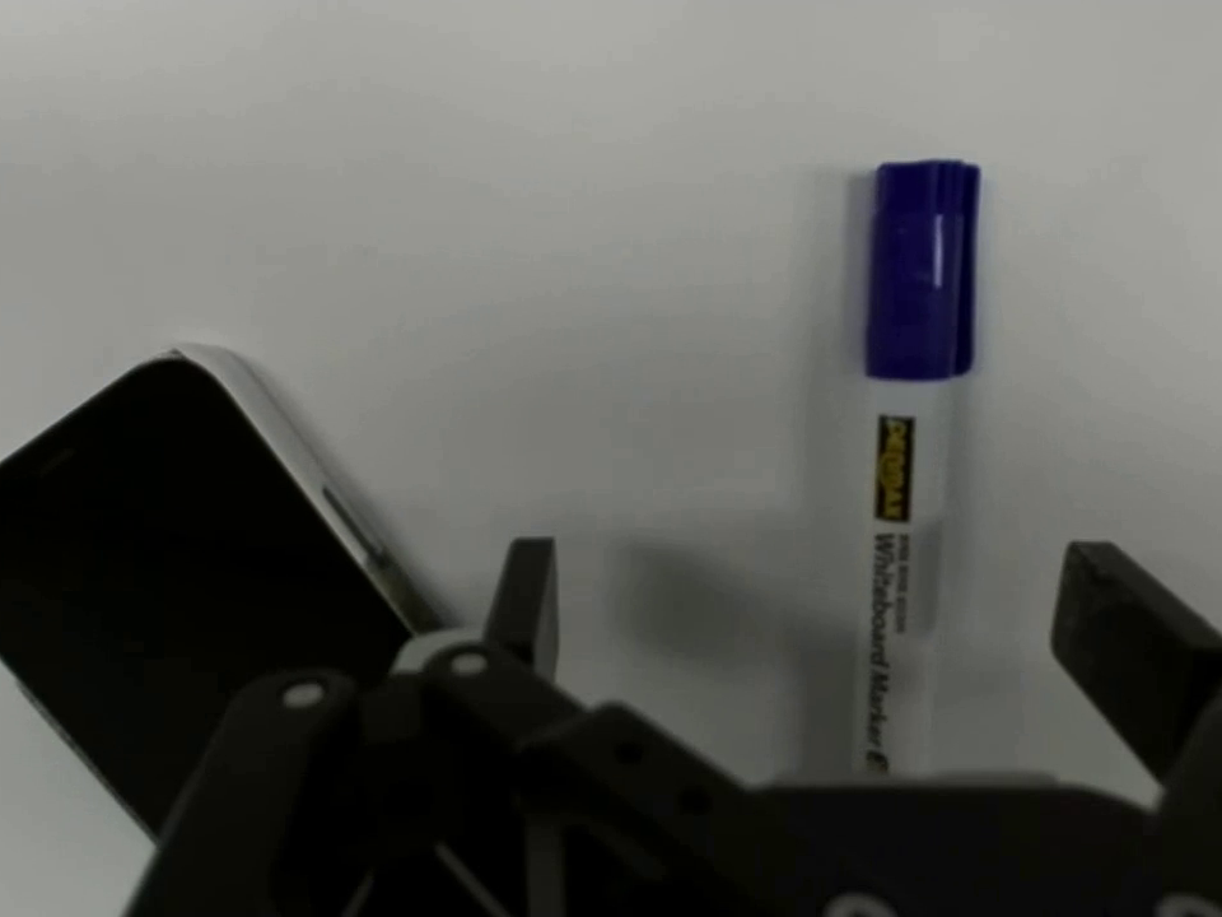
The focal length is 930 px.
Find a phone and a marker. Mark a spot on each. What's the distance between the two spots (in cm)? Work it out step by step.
Phone: at (154, 558), depth ≈ 17.6 cm
Marker: at (923, 231), depth ≈ 15.8 cm
Gap in the image plane ≈ 15.1 cm
Depth gap = 17.6 − 15.8 = 1.8 cm
Total distance = √(gap in the image plane² + depth gap²) = √(15.1² + 1.8²) = 15.2 cm
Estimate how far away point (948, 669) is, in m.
0.191
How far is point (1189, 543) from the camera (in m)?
0.184
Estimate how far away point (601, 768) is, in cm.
8.8
